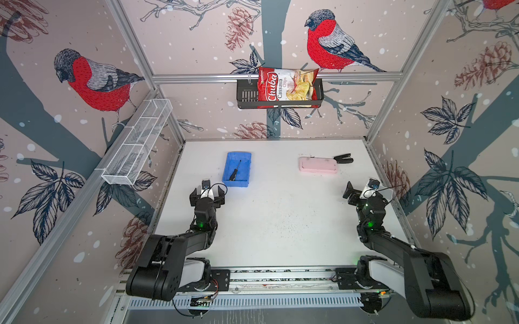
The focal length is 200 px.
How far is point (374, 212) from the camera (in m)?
0.65
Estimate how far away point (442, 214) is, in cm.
75.9
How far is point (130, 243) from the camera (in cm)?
81.1
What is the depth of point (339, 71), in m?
0.96
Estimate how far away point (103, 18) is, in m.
0.70
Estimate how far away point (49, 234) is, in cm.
50.7
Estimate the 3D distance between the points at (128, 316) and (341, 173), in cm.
108.0
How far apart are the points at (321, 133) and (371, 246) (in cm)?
75.2
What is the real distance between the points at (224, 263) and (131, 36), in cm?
100.1
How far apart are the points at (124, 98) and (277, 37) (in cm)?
68.6
